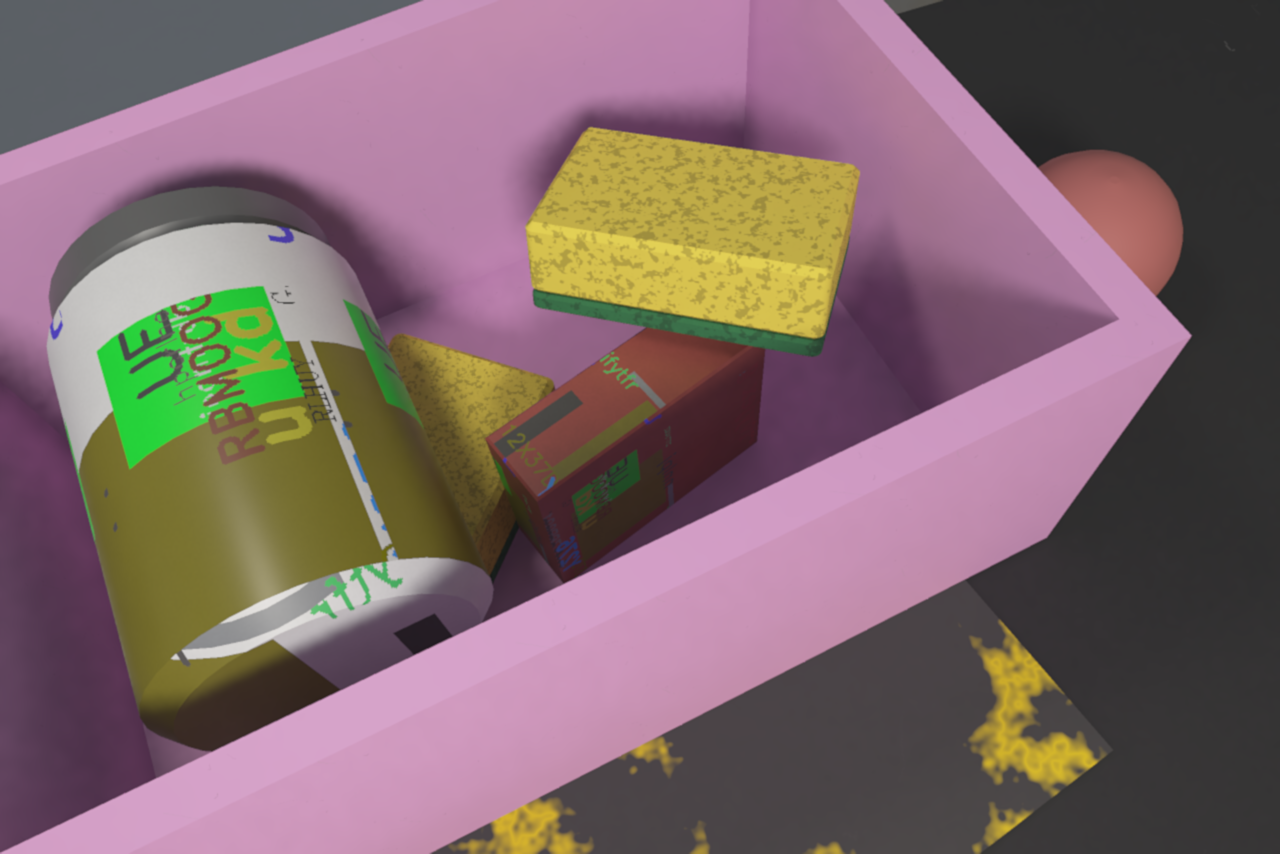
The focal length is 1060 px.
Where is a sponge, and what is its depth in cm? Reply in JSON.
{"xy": [694, 239], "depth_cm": 28.8}
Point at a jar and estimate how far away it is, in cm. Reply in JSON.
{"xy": [249, 464], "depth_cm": 24.3}
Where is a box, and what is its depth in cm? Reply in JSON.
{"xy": [626, 442], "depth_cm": 30.1}
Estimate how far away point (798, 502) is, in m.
0.232
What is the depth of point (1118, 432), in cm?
28.6
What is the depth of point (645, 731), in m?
0.315
